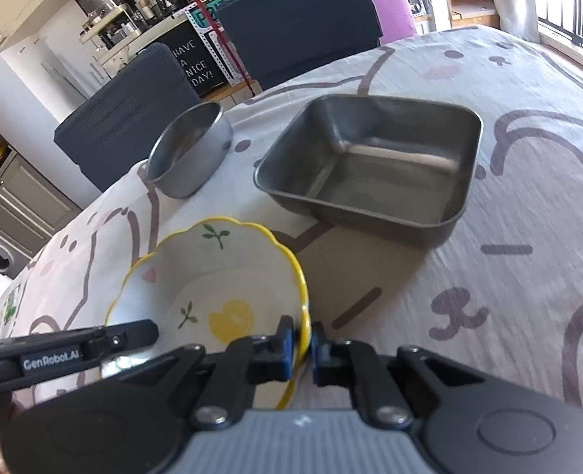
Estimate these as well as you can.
### Distance of the spot at pixel column 86, row 111 relative to the square steel tray located at column 371, row 171? Answer in a sentence.
The square steel tray located at column 371, row 171 and the spot at pixel column 86, row 111 sit about 746mm from each other.

### Depth reading at the square steel tray located at column 371, row 171? Answer in a sentence.
From where the picture was taken, the square steel tray located at column 371, row 171 is about 229mm away.

### What's the z-distance of the spot at pixel column 185, row 234 from the camera? Answer in a sentence.
The spot at pixel column 185, row 234 has a depth from the camera of 188mm.

### What depth does the camera see the spot at pixel column 86, row 111 at? Answer in a sentence.
The photo places the spot at pixel column 86, row 111 at a depth of 599mm.

### Camera-to-spot at pixel column 437, row 204 range? Answer in a sentence.
The depth of the spot at pixel column 437, row 204 is 192mm.

### How far is the spot at pixel column 387, row 292 from me, looking through this camera? Answer in a sentence.
The spot at pixel column 387, row 292 is at a depth of 173mm.

### What's the camera's distance to the spot at pixel column 342, row 268? Answer in a sentence.
The distance between the lens and the spot at pixel column 342, row 268 is 194mm.

